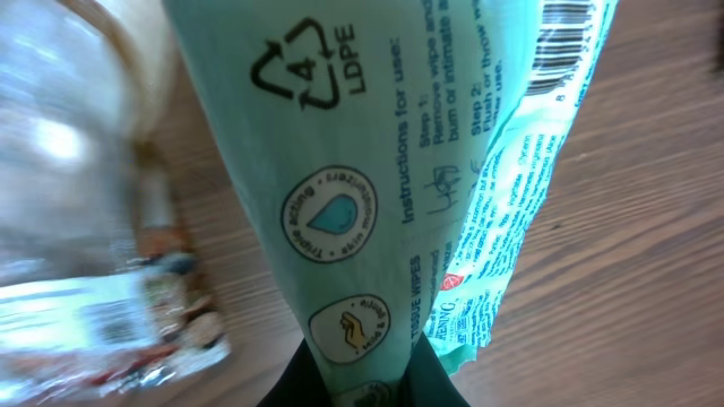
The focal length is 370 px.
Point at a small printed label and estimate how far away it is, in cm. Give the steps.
Pixel: (351, 323)
Edge pixels: (316, 345), (388, 309)
Size in pixels = sqrt((388 - 316)**2 + (345 - 309)**2) = 80 px
Physical size ~ 1.4 cm
Distance = focal length * physical size / size in pixels = 370 * 1.4 / 80 = 6.5 cm
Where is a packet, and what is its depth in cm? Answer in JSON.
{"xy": [390, 120], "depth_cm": 5.8}
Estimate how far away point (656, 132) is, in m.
0.171
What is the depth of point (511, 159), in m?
0.106
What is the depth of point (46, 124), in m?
0.109
